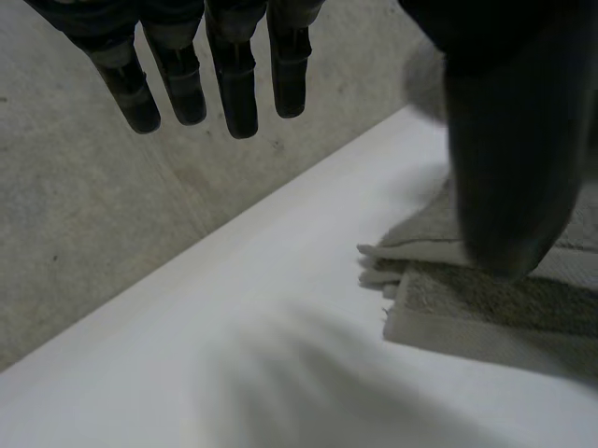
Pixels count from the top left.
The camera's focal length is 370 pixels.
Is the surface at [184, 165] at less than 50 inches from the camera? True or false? True
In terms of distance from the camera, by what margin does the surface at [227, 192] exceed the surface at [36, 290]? About 5.6 inches
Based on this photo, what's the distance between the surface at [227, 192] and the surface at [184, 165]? About 3.5 inches
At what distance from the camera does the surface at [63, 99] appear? About 21.1 inches
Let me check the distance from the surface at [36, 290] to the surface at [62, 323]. About 2.4 inches
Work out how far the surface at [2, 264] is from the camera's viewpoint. About 20.2 inches
